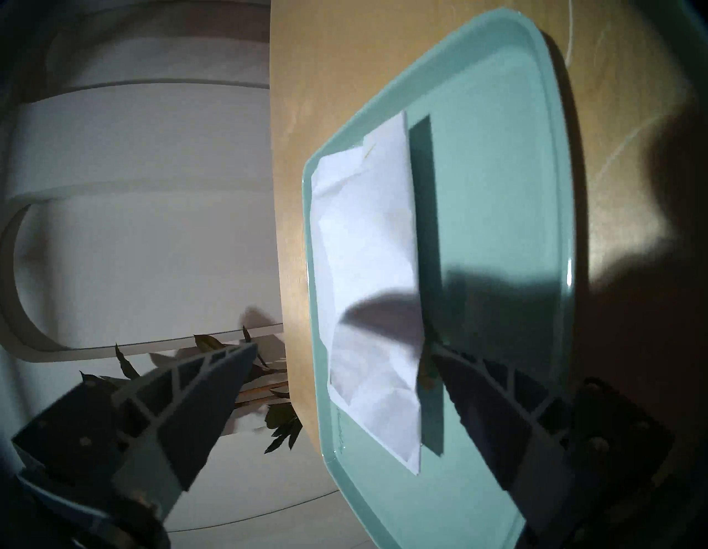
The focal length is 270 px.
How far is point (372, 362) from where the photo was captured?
0.442 ft

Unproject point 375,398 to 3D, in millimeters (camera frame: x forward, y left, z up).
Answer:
(134, -13, -64)

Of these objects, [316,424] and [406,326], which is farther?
[316,424]

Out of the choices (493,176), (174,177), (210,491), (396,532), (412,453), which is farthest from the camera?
(210,491)

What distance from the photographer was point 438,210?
133 mm

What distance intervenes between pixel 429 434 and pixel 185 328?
1543 millimetres

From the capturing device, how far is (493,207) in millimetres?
106

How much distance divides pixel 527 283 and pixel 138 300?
1.649 meters

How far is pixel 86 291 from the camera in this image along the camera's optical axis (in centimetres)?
114.4

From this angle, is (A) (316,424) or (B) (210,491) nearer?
(A) (316,424)

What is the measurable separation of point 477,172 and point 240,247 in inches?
60.04

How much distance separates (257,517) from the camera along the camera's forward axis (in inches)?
58.98

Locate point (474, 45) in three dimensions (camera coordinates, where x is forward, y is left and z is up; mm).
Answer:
(90, -49, 90)

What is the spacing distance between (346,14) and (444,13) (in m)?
0.133

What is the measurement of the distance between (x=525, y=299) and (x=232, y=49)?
2.071m

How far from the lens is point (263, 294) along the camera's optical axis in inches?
60.93

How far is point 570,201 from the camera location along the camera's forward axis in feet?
0.221

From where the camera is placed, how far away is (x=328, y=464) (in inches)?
11.78

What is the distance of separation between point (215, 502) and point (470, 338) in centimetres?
210.2

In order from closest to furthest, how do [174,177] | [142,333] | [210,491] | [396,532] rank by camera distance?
[396,532]
[174,177]
[142,333]
[210,491]

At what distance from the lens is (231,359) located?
92mm

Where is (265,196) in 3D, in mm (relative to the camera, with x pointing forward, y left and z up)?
(1520, 489, 444)

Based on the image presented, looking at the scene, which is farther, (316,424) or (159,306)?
(159,306)
